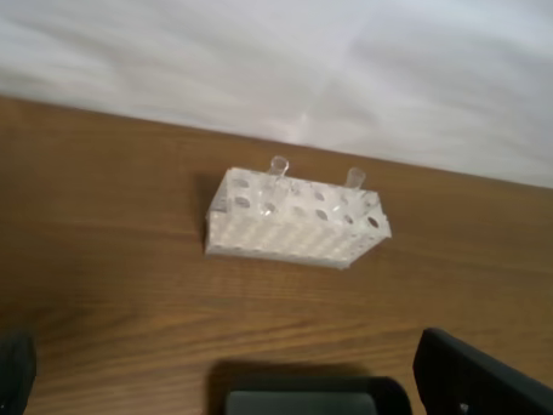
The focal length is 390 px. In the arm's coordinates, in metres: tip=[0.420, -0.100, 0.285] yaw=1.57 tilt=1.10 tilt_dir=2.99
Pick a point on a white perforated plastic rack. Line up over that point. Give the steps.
White perforated plastic rack: at (285, 219)
Spot straight below the gripper: below the picture
Offset right in the picture ≈ 0.118 m
Offset up in the picture ≈ 0.193 m
Picture right, in the arm's axes = (cos(yaw), sin(yaw)) = (cos(1.57), sin(1.57)) = (0.001, 1.000)
Picture up, in the arm's axes = (-sin(yaw), cos(yaw)) = (-1.000, 0.001)
Move = offset right * picture right + offset up * picture up = 0.118 * (0.001, 1.000) + 0.193 * (-1.000, 0.001) = (-0.193, 0.118) m
Target = tip + move = (0.420, -0.100) + (-0.193, 0.118) = (0.227, 0.018) m
Length of the move = sqrt((-0.193)^2 + 0.118^2) = 0.226 m
Lined up before the move (within 0.02 m)? 0.226 >= 0.02, so no
